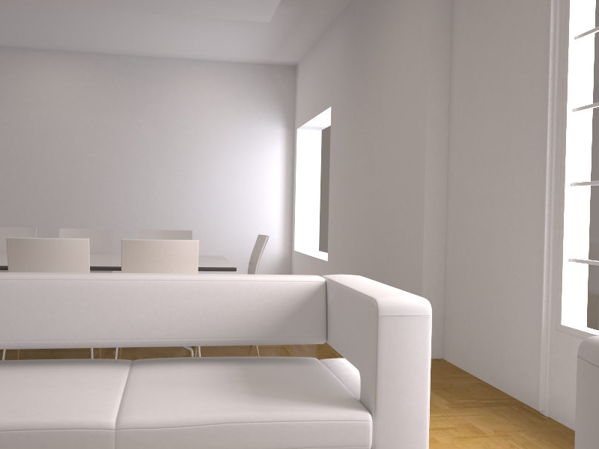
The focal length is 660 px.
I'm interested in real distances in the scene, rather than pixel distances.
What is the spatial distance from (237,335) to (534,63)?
255cm

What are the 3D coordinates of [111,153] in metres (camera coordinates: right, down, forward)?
(-2.90, -1.10, 10.24)

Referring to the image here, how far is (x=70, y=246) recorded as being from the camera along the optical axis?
4.01 metres

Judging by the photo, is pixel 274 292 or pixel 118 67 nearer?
pixel 274 292

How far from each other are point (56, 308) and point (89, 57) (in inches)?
337

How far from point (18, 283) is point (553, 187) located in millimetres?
2779

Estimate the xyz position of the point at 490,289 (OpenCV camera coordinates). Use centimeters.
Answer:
(127, 44, 443)

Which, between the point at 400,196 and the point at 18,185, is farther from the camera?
the point at 18,185

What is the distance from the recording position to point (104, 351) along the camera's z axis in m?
5.18

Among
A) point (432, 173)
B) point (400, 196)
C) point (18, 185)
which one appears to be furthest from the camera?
point (18, 185)

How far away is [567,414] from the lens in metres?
3.54

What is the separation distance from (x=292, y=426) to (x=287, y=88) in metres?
9.23

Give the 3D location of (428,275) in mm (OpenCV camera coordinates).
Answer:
(1002, 392, 5143)

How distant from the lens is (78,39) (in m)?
9.38

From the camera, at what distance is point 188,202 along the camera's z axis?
1048 cm

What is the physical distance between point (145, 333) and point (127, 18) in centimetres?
673

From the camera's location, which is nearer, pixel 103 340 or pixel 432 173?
pixel 103 340

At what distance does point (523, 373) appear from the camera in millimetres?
3986

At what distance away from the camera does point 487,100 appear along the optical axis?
14.8 feet

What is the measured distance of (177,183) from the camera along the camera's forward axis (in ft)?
34.2

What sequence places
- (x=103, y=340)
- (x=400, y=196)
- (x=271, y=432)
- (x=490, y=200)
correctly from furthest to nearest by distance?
(x=400, y=196)
(x=490, y=200)
(x=103, y=340)
(x=271, y=432)

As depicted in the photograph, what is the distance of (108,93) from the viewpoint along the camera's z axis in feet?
33.5

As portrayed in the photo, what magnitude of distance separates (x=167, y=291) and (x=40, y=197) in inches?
328
